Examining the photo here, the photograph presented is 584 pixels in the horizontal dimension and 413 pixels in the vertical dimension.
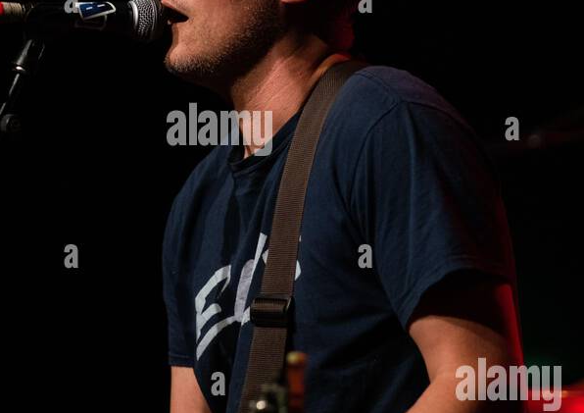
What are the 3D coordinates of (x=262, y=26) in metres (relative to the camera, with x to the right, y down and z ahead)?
(-0.07, -0.41, 3.08)

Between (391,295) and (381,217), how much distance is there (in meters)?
0.15

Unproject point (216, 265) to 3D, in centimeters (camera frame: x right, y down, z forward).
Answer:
(-17, 13, 299)

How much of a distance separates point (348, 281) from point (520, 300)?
13.1 ft

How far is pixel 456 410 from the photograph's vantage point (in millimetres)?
2329

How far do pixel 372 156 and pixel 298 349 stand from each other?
0.40m

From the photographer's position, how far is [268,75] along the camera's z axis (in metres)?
3.09

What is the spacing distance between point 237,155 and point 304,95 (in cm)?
20

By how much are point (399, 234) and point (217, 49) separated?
0.77 m

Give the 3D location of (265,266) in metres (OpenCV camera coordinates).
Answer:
(-0.05, 0.12, 2.76)

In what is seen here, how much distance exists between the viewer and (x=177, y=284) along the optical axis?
317cm

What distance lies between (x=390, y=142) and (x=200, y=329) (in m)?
0.67

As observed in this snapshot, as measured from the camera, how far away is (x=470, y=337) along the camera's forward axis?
2.39 m

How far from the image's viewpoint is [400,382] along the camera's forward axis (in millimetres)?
2567

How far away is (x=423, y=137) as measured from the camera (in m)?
2.57

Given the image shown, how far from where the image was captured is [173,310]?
10.3ft

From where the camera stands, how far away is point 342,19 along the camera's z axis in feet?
10.6

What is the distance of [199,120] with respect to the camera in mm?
4356
